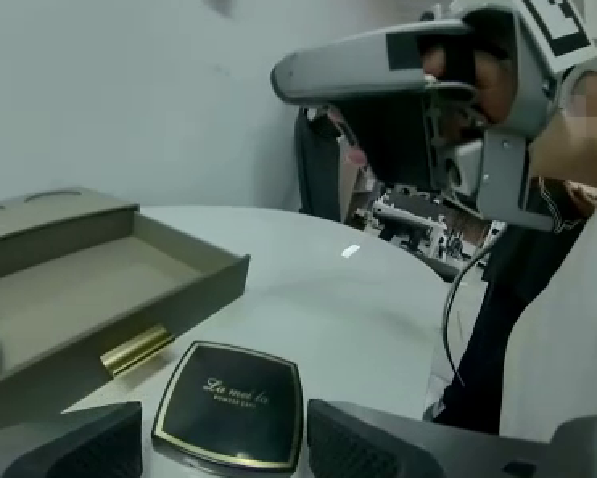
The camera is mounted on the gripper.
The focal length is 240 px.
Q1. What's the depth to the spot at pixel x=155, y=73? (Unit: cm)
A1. 41 centimeters

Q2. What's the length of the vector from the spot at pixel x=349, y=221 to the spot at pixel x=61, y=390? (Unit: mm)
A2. 1510 millimeters

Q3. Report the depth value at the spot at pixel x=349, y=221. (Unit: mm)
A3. 1505 millimeters

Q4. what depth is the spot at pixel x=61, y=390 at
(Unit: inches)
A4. 3 inches

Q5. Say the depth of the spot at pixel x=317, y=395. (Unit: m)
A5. 0.14 meters

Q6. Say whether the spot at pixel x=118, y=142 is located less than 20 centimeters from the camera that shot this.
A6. No

